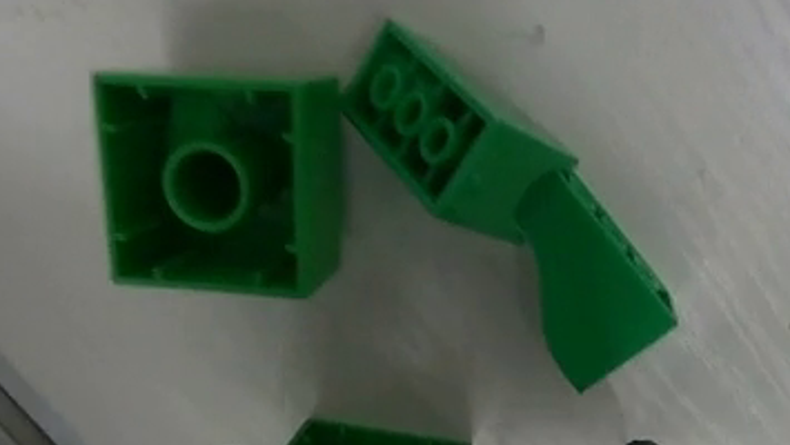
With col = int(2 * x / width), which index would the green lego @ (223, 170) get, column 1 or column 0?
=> column 0
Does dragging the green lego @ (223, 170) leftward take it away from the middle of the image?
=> yes
